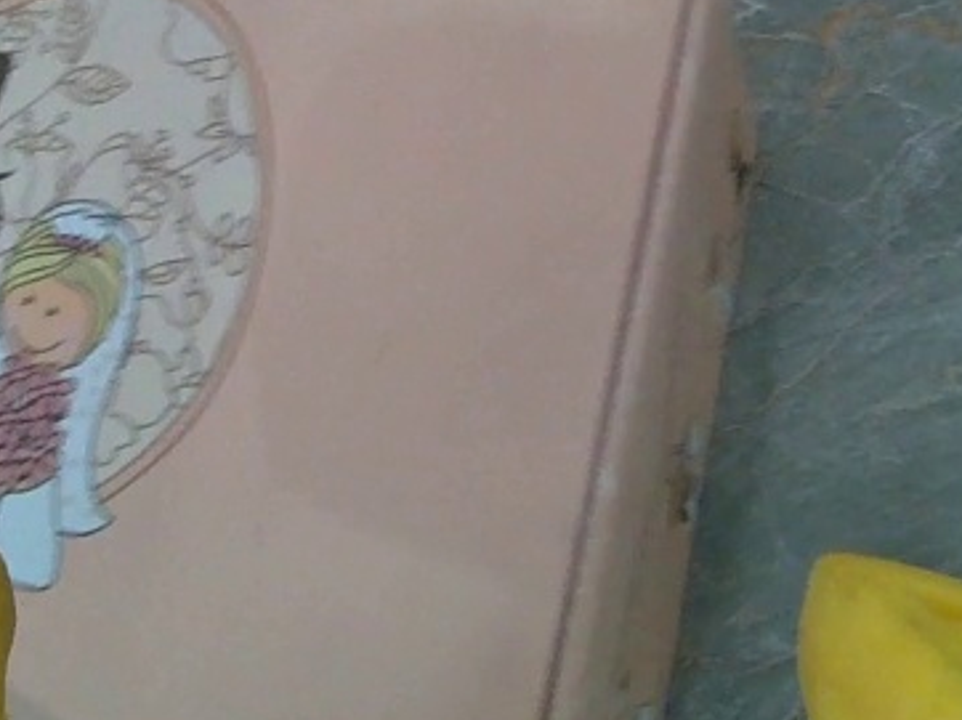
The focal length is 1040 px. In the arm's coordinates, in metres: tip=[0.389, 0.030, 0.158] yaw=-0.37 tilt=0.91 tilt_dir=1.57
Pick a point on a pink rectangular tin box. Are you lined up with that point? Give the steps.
Pink rectangular tin box: at (240, 264)
Going straight down, the gripper lands at: (581, 610)
Offset right in the image: about -0.056 m
Offset up in the image: about 0.056 m
Image right, in the arm's axes = (cos(yaw), sin(yaw)) = (cos(-0.37), sin(-0.37)) = (0.932, -0.362)
Image up, in the arm's axes = (-sin(yaw), cos(yaw)) = (0.362, 0.932)
Move = offset right * image right + offset up * image up = -0.056 * (0.932, -0.362) + 0.056 * (0.362, 0.932) = (-0.032, 0.072) m
New position = tip + move = (0.389, 0.030) + (-0.032, 0.072) = (0.357, 0.102) m
Distance to move = sqrt((-0.032)^2 + 0.072^2) = 0.079 m
Lined up (within 0.02 m)? 0.079 >= 0.02, so no
